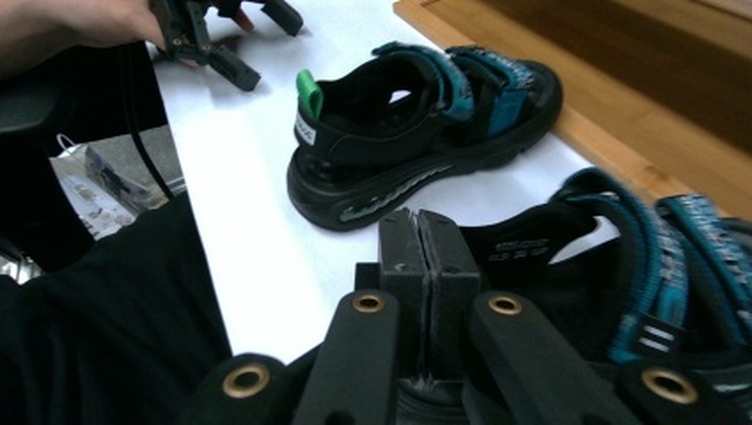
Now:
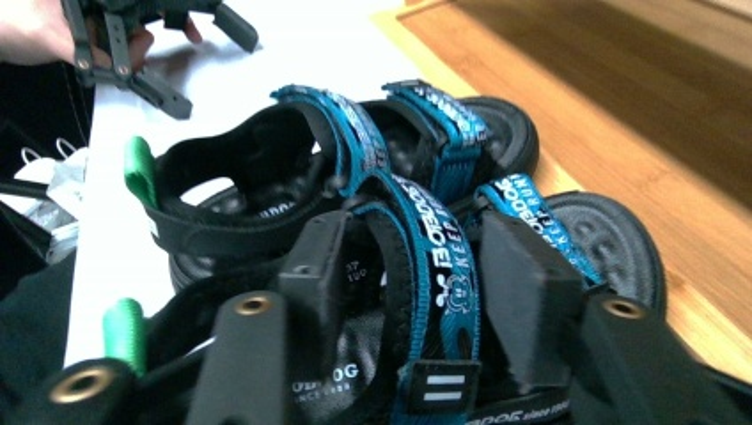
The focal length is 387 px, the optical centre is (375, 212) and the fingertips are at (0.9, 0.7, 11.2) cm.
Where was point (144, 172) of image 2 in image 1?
[320, 91]
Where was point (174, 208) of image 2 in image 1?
[330, 120]
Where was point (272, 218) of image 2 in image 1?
[393, 132]
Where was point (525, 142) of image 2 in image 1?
[554, 91]
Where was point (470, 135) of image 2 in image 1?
[522, 79]
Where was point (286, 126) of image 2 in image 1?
[387, 74]
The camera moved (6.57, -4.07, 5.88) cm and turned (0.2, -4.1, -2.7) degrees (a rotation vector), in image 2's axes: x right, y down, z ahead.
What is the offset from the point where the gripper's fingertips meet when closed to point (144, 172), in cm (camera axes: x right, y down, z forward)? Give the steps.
Match in image 1: (320, 91)
Lens distortion: small
Without the rotation = (320, 91) rotated by (-0.2, 4.1, 2.7) degrees = (354, 92)
Parallax in x = 354 - 144 = 210 px
Pixels from centre = 354 - 375 = -21 px
Depth = (focal length × move right - pixels from centre × move ahead) / parallax = (387 × 6.57 - (-21) × 5.88) / 210 = (2542.59 - (-123.48)) / 210 = 2666.07 / 210 = 12.7 cm
Right of the camera = (x - centre x) × depth / focal length = (144 - 375) × 12.7 / 387 = -7.6 cm
Down from the camera = (y - centre y) × depth / focal length = (172 - 212) × 12.7 / 387 = -1.3 cm
From the fingertips = (right, down, depth) - fingertips = (-7.6, -1.3, 12.7) - (0.9, 0.7, 11.2) = (-8.5, -2.0, 1.5) cm
Between the fingers? no
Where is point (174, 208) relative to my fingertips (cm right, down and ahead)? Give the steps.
Match in image 1: (330, 120)
Lens distortion: small
Without the rotation = (330, 120) rotated by (-0.2, 4.1, 2.7) degrees = (362, 121)
Parallax in x = 362 - 174 = 188 px
Pixels from centre = 362 - 375 = -13 px
Depth = (focal length × move right - pixels from centre × move ahead) / parallax = (387 × 6.57 - (-13) × 5.88) / 188 = (2542.59 - (-76.44)) / 188 = 2619.03 / 188 = 13.9 cm
Right of the camera = (x - centre x) × depth / focal length = (174 - 375) × 13.9 / 387 = -7.2 cm
Down from the camera = (y - centre y) × depth / focal length = (208 - 212) × 13.9 / 387 = -0.1 cm
From the fingertips = (right, down, depth) - fingertips = (-7.2, -0.1, 13.9) - (0.9, 0.7, 11.2) = (-8.1, -0.8, 2.7) cm
Between the fingers? no
